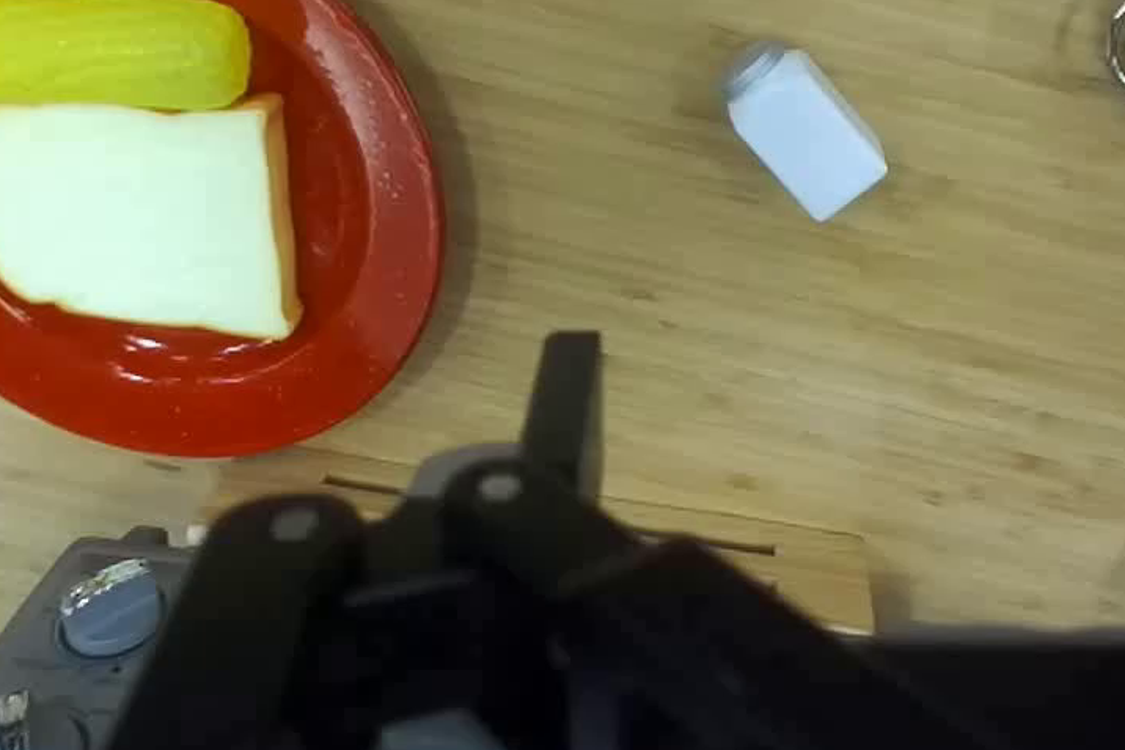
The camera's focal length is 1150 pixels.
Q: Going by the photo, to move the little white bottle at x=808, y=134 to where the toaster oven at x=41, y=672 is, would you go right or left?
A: Left.
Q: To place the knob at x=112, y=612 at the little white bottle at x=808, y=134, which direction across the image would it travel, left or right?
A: Right.
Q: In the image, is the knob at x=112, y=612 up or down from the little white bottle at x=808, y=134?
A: Down.
